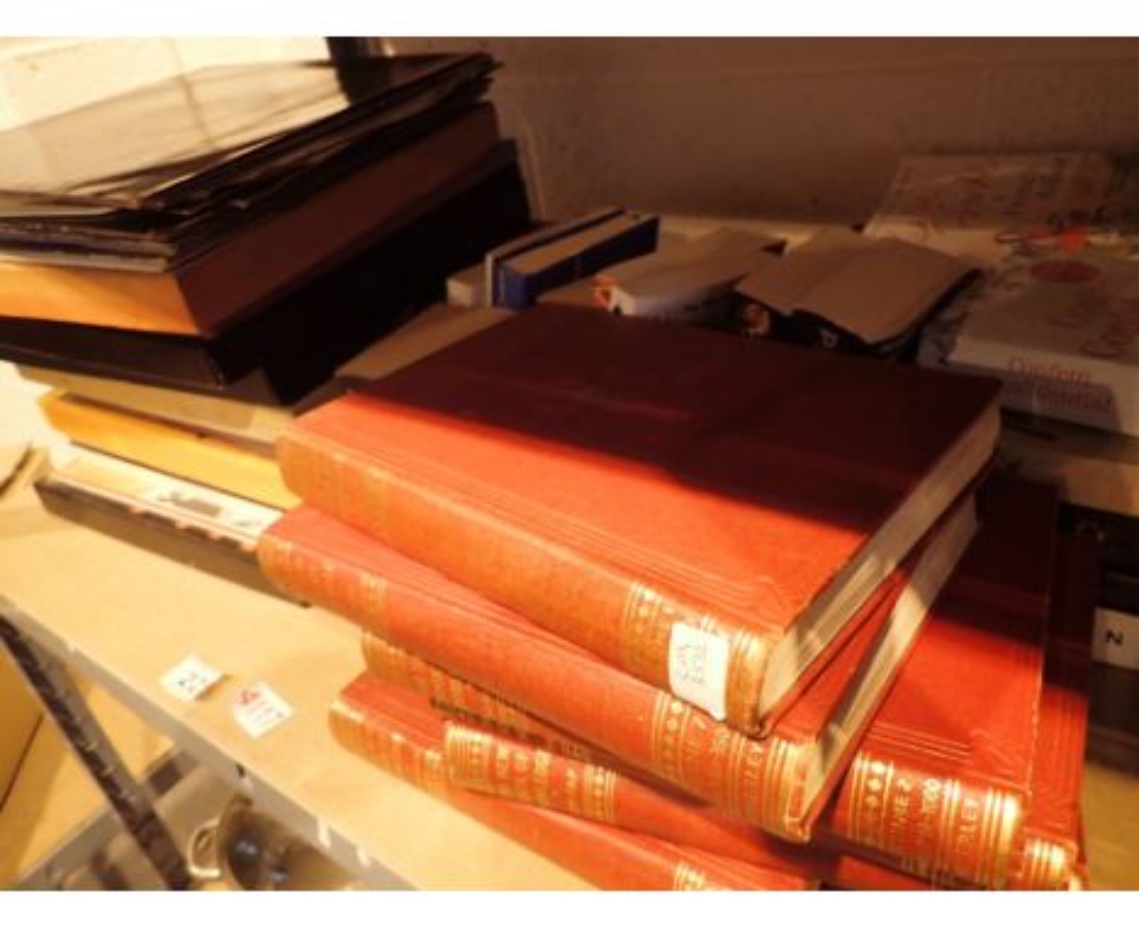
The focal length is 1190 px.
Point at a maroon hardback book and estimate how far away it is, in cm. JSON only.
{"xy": [653, 488], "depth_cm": 45.1}
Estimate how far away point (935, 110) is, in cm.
65.5
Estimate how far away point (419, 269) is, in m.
0.67
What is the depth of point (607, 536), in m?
0.43
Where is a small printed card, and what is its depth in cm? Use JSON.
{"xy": [699, 668], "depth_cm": 39.6}
